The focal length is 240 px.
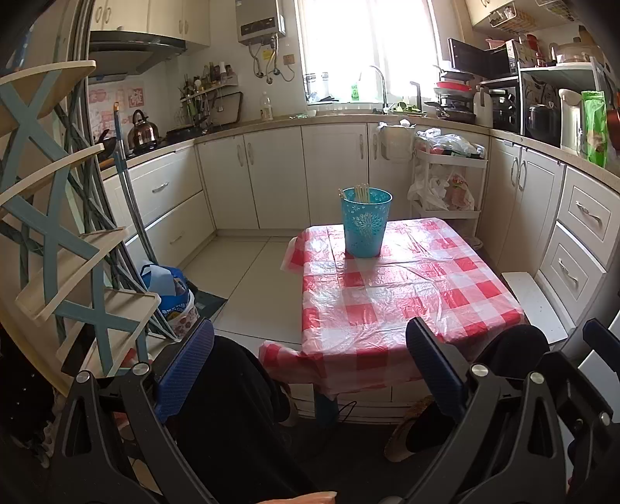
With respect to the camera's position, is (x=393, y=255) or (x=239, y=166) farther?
(x=239, y=166)

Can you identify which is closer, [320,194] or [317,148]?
[317,148]

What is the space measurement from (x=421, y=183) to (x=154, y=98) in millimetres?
2142

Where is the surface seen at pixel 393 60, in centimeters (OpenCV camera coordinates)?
(66.7, -151.3, 134.1)

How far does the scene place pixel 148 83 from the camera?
4.202 ft

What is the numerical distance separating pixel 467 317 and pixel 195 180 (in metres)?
1.66

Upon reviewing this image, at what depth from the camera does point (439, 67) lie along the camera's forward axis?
1125mm

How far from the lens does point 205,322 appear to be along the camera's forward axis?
103 millimetres

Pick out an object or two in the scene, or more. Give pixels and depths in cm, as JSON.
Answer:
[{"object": "cup run white kitchen cabinets", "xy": [279, 175], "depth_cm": 142.2}, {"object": "worktop", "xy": [407, 295], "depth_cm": 48.7}, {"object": "turquoise cup", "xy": [365, 222], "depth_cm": 56.9}]

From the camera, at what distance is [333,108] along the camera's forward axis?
1.60 metres

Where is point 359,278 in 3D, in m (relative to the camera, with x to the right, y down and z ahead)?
(0.119, 0.063, 0.554)

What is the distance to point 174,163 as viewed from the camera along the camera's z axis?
1231 mm

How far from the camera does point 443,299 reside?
0.46 meters

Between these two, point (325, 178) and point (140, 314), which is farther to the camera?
point (325, 178)

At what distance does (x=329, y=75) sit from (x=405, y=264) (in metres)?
1.71

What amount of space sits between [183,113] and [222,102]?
1.261 feet

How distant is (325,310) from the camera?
0.47 metres

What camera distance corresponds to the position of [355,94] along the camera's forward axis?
1511 mm
